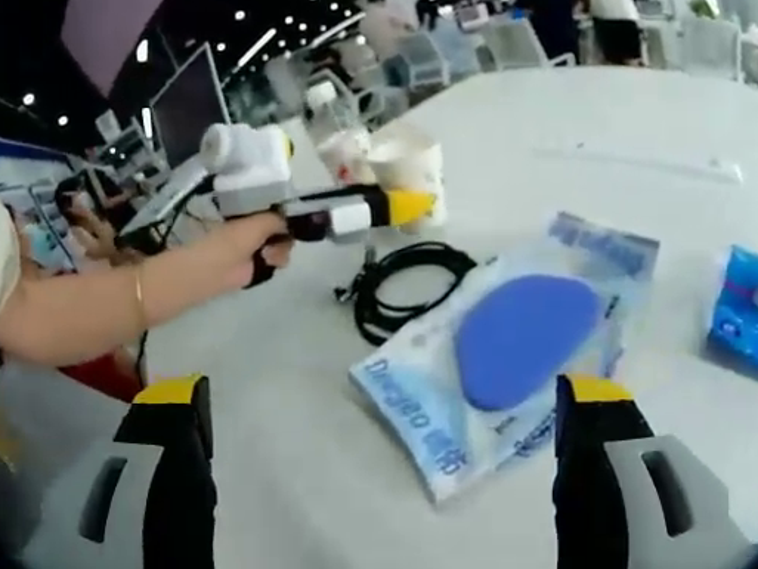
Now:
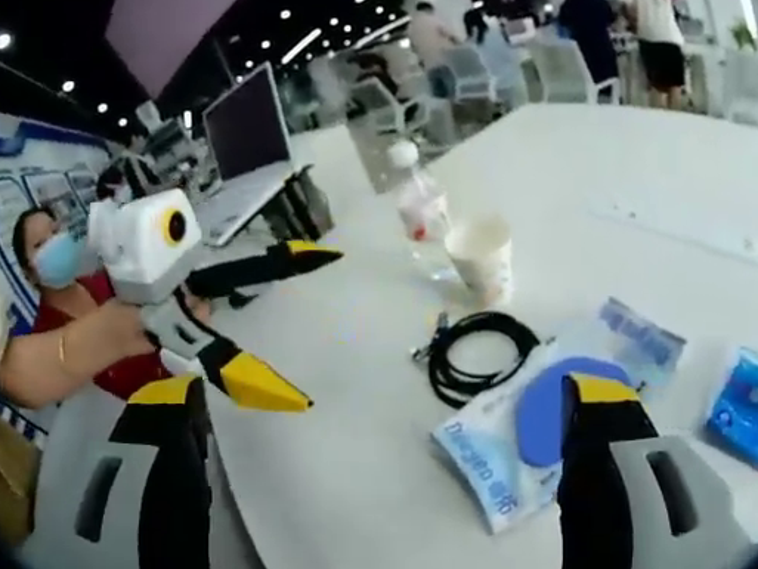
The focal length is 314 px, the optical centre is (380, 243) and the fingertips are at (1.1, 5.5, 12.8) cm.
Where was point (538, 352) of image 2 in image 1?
[477, 273]
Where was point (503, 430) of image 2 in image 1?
[440, 366]
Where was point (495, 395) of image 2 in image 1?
[427, 325]
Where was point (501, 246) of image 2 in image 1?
[428, 148]
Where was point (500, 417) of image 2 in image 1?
[435, 351]
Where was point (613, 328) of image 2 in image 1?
[568, 243]
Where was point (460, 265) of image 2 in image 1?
[378, 168]
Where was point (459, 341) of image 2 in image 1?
[389, 278]
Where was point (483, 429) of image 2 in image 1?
[414, 365]
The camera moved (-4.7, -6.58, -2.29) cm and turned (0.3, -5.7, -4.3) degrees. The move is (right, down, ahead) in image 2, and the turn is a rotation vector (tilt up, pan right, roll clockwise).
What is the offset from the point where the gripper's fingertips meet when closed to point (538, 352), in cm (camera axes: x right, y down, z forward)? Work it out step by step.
In image 1: (477, 273)
Lens distortion: too large to triangulate
Depth ≈ 23.7 cm
Right of the camera ≈ 13.8 cm
Down from the camera ≈ 9.5 cm
Offset = (right, down, depth) - fingertips = (13.8, 9.5, 23.7) - (1.1, 5.5, 12.8) = (12.7, 4.0, 10.9) cm
Would closing now pinch that exact spot? no
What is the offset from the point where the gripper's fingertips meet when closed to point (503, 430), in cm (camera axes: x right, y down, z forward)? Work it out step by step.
In image 1: (440, 366)
Lens distortion: too large to triangulate
Depth ≈ 20.2 cm
Right of the camera ≈ 9.7 cm
Down from the camera ≈ 14.8 cm
Offset = (right, down, depth) - fingertips = (9.7, 14.8, 20.2) - (1.1, 5.5, 12.8) = (8.6, 9.3, 7.4) cm
Would closing now pinch that exact spot? no
